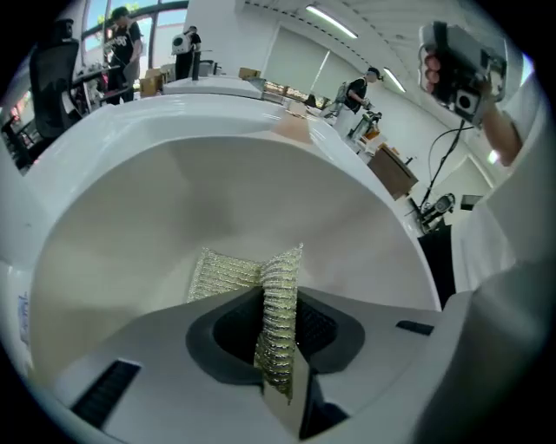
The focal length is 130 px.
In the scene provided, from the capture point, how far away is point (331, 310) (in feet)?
0.183

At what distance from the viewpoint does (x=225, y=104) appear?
0.558ft

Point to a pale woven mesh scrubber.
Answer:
(279, 303)

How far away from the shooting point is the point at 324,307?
0.196 ft

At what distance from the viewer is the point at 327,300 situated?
0.066 metres
